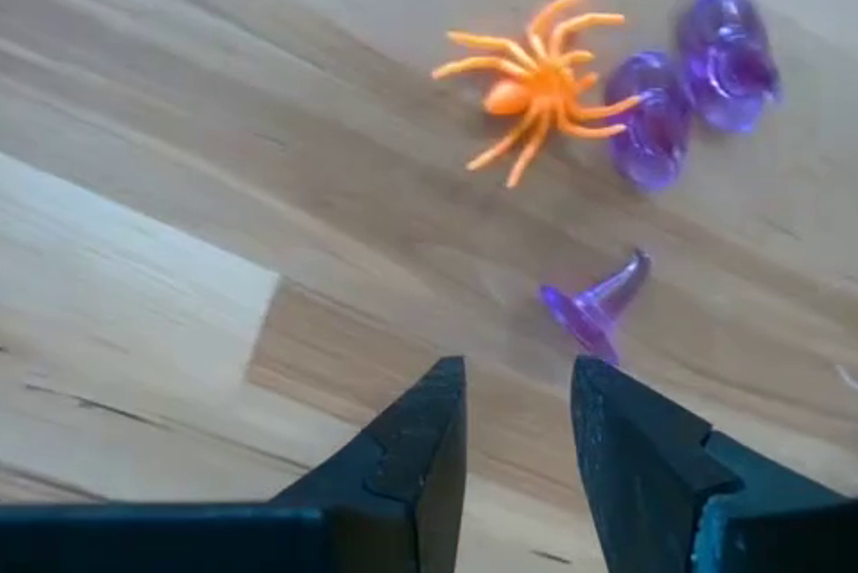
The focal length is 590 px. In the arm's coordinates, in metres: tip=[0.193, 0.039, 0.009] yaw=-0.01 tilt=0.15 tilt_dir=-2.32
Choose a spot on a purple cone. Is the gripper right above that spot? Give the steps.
Purple cone: pixel (593, 308)
Spot straight below the gripper: (531, 320)
Offset right in the image: about 0.013 m
Offset up in the image: about 0.003 m
Image right, in the arm's axes = (cos(yaw), sin(yaw)) = (cos(-0.01), sin(-0.01)) = (1.000, -0.010)
Image up, in the arm's axes = (-sin(yaw), cos(yaw)) = (0.010, 1.000)
Move = offset right * image right + offset up * image up = 0.013 * (1.000, -0.010) + 0.003 * (0.010, 1.000) = (0.013, 0.003) m
Target = tip + move = (0.193, 0.039) + (0.013, 0.003) = (0.206, 0.042) m
Length of the move = sqrt(0.013^2 + 0.003^2) = 0.013 m
Lined up (within 0.02 m)? 0.013 < 0.02, so yes
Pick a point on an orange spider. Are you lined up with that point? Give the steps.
Orange spider: pixel (535, 81)
Spot straight below the gripper: (531, 320)
Offset right in the image: about -0.002 m
Offset up in the image: about 0.051 m
Image right, in the arm's axes = (cos(yaw), sin(yaw)) = (cos(-0.01), sin(-0.01)) = (1.000, -0.010)
Image up, in the arm's axes = (-sin(yaw), cos(yaw)) = (0.010, 1.000)
Move = offset right * image right + offset up * image up = -0.002 * (1.000, -0.010) + 0.051 * (0.010, 1.000) = (-0.001, 0.051) m
Target = tip + move = (0.193, 0.039) + (-0.001, 0.051) = (0.192, 0.090) m
Length of the move = sqrt((-0.001)^2 + 0.051^2) = 0.051 m
Lined up (within 0.02 m)? 0.051 >= 0.02, so no
